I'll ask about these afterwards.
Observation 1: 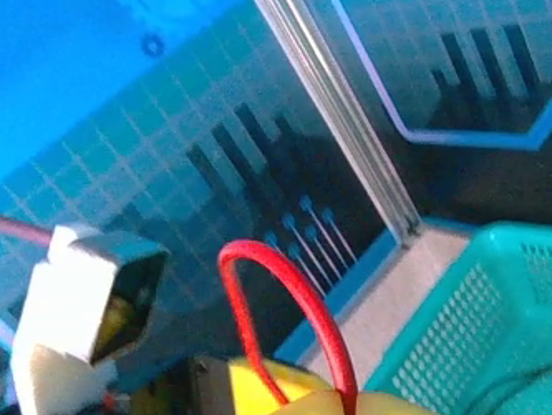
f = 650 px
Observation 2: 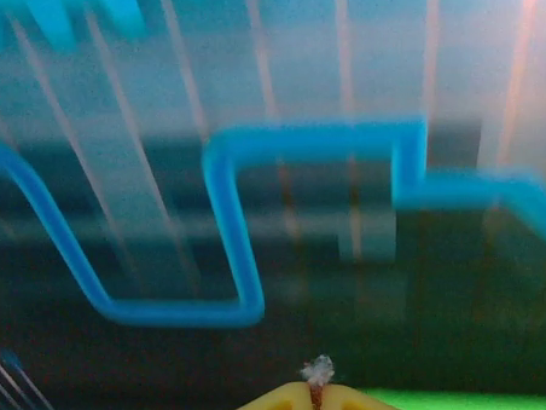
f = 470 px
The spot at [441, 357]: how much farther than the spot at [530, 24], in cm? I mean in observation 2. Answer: 13.9 cm
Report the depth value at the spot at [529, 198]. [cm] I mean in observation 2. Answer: 23.8 cm
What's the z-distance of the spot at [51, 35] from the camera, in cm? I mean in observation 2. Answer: 23.2 cm
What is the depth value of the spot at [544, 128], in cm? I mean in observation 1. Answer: 67.8 cm
